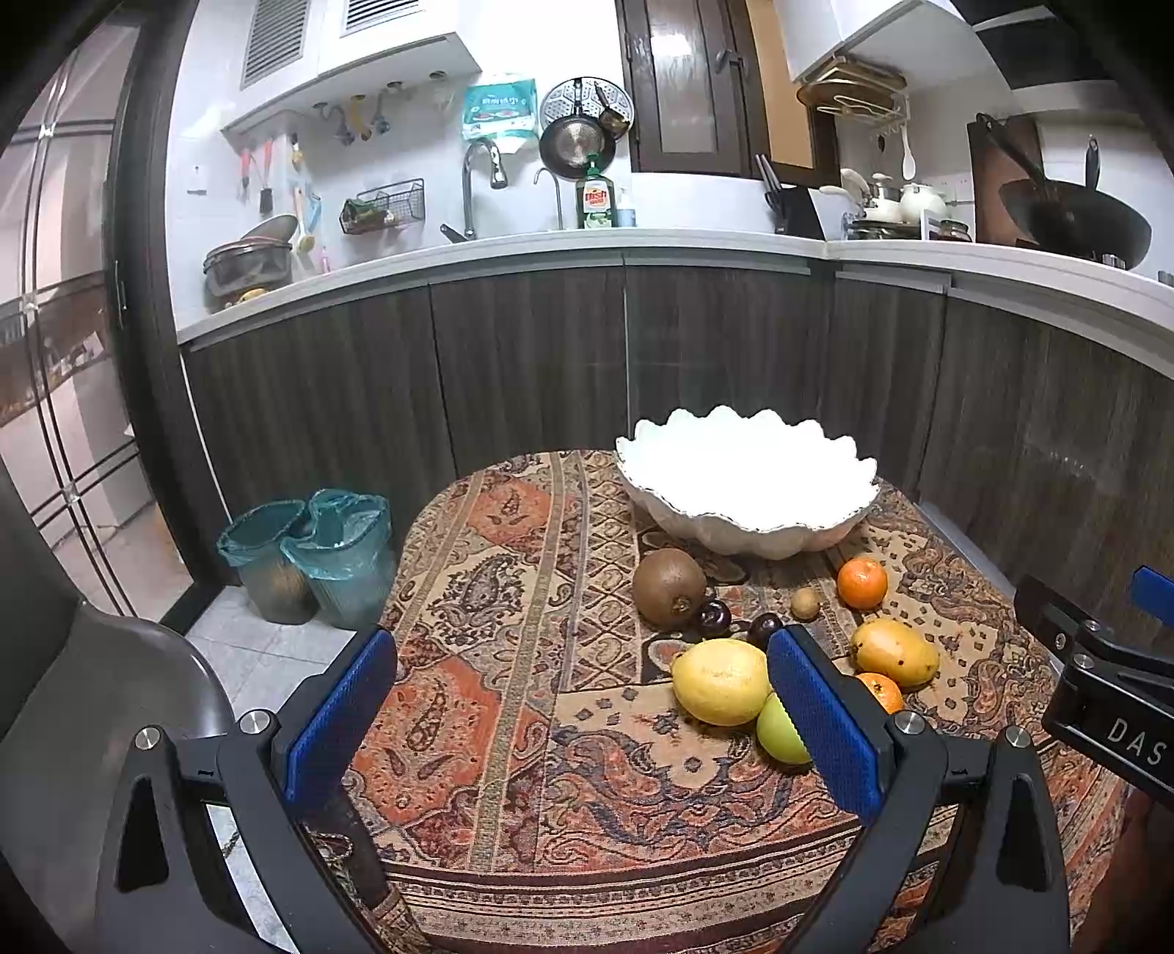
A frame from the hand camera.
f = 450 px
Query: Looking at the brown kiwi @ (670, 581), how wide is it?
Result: 56 mm
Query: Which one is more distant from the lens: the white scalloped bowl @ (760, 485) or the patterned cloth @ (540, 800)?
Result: the white scalloped bowl
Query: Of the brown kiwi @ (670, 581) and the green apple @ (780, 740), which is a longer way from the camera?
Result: the brown kiwi
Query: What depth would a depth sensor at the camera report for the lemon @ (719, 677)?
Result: 232 mm
